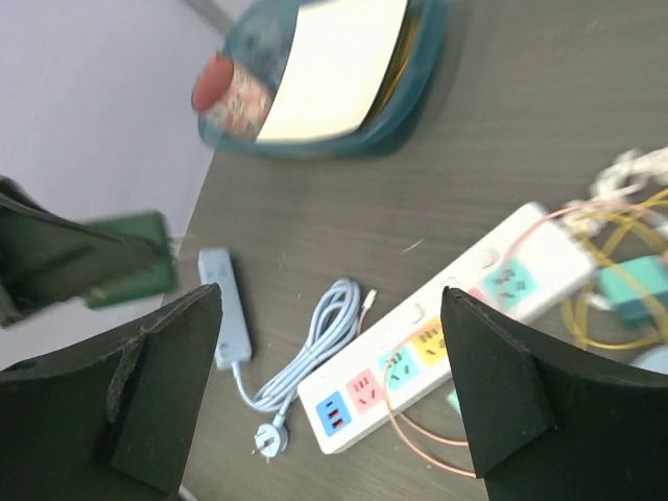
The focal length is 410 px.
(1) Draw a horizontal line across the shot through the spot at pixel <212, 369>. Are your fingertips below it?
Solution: no
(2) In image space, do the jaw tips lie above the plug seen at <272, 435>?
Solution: yes
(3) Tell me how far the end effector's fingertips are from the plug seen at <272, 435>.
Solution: 365 millimeters
